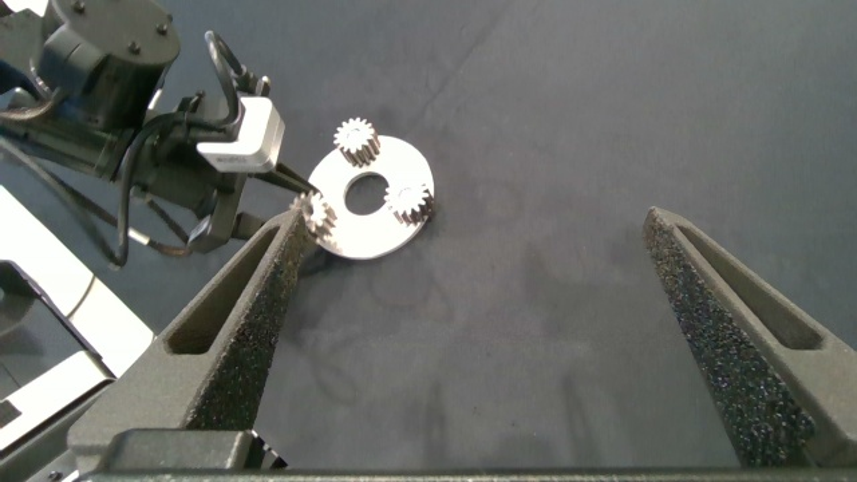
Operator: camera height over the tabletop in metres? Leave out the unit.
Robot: 0.385
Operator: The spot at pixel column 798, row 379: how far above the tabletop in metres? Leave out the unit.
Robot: 0.301
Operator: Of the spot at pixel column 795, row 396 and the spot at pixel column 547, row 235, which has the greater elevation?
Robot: spot at pixel column 795, row 396
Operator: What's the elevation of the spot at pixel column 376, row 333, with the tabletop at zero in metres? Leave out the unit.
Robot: 0.000
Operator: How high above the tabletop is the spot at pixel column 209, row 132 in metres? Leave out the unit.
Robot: 0.183
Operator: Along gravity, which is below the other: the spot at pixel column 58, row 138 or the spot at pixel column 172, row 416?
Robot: spot at pixel column 58, row 138
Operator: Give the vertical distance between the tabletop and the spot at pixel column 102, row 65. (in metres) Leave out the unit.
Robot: 0.239
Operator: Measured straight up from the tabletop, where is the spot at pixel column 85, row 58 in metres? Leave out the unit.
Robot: 0.245
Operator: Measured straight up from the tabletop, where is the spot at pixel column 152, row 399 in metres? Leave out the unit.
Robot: 0.321
